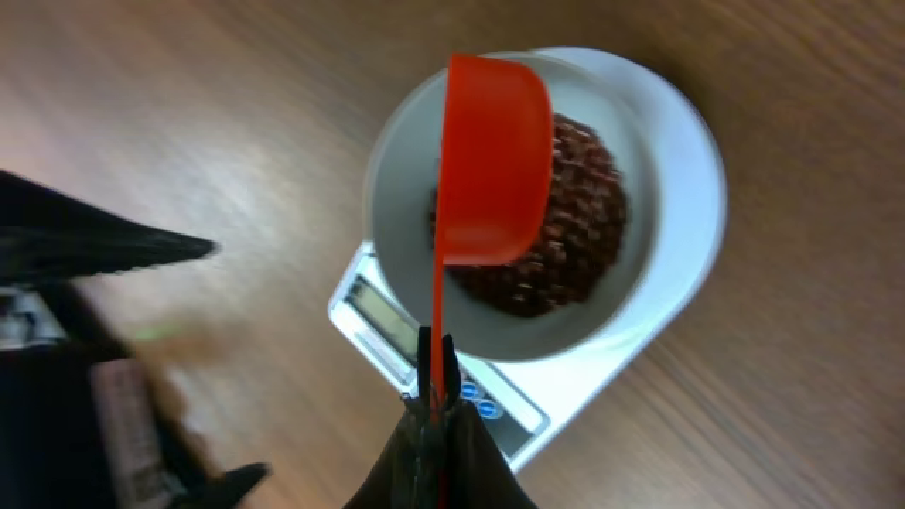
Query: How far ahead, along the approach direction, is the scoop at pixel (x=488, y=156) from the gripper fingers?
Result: 1.4 centimetres
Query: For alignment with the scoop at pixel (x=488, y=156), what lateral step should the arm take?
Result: right 0.8 centimetres
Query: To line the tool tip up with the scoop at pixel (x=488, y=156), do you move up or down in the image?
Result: up
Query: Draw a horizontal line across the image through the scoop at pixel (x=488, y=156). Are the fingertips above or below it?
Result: below
